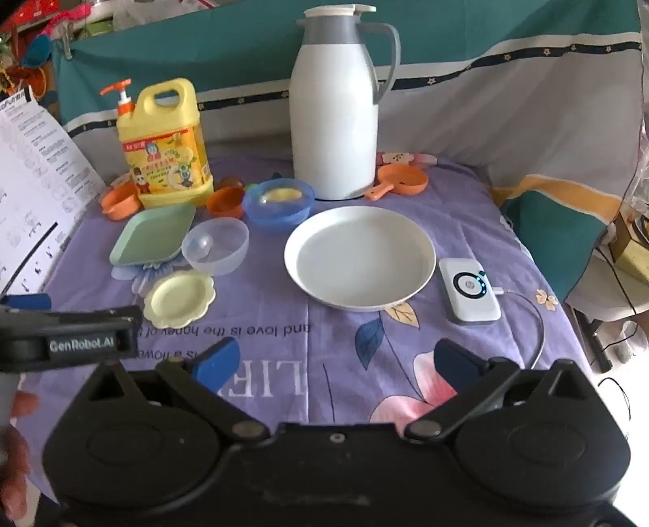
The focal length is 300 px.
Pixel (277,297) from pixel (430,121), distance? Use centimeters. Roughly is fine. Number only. 46
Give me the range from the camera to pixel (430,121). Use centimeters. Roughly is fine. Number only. 53
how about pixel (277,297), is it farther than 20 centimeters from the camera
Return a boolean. true
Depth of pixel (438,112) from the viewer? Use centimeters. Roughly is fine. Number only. 52
